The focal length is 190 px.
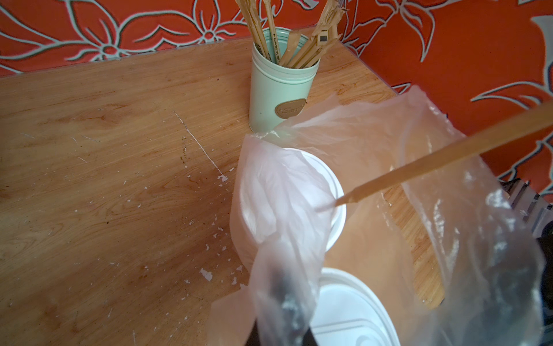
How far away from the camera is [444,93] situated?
1.725 ft

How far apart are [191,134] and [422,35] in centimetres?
63.2

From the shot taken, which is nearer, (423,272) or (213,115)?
(423,272)

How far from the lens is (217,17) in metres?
0.488

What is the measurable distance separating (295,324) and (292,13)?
0.729 meters

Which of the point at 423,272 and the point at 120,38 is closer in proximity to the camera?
the point at 423,272

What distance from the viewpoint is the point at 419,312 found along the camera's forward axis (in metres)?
0.292

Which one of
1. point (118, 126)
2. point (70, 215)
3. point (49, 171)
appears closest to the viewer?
point (70, 215)

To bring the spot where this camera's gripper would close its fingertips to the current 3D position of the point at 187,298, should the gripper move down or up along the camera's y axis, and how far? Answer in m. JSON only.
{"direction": "down", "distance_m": 0.108}

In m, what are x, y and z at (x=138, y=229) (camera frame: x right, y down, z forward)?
(-0.203, 0.083, 0.277)

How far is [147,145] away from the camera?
0.341 meters

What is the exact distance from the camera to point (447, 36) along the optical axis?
0.480 meters

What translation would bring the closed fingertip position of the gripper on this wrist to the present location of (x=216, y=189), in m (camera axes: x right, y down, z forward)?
(-0.106, -0.016, 0.232)

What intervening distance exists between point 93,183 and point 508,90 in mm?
830

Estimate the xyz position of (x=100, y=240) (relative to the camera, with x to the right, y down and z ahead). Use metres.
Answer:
(-0.243, 0.093, 0.262)

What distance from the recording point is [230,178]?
1.118ft

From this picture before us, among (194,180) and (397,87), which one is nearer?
(194,180)

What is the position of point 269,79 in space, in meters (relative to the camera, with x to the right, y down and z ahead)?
(-0.015, -0.121, 0.286)

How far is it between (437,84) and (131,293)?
77.3 cm

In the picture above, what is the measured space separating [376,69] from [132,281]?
2.581 feet

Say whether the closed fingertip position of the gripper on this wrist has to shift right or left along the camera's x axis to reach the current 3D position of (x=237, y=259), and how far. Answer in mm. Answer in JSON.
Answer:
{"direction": "left", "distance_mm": 62}

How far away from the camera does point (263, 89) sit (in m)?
0.306

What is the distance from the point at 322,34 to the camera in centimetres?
22.2

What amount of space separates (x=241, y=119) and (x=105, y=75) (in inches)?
11.47

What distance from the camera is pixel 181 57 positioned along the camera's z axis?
47.2cm

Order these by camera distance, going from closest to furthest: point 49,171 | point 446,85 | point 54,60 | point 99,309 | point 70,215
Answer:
1. point 99,309
2. point 70,215
3. point 49,171
4. point 54,60
5. point 446,85

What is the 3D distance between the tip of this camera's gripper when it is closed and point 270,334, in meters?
0.035
